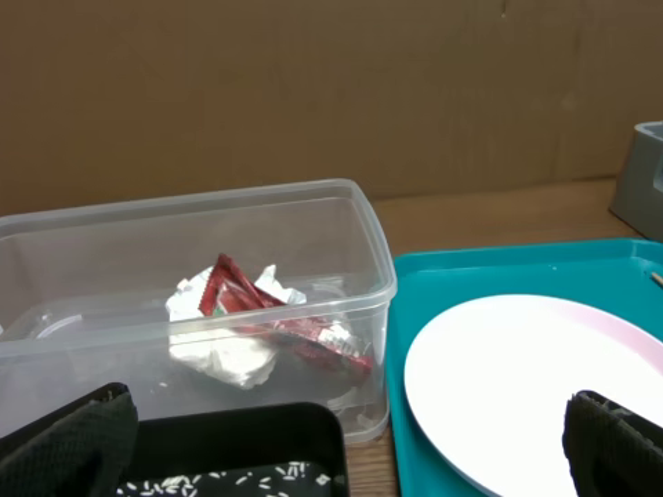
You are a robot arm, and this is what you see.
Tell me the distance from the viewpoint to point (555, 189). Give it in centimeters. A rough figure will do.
60 centimeters.
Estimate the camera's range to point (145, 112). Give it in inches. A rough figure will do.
22 inches.
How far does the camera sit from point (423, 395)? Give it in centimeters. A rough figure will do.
29 centimeters.
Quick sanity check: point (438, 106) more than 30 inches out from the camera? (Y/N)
N.
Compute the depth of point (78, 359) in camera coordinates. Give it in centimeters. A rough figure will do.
24 centimeters.
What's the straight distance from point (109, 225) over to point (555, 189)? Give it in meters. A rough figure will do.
0.55 meters.
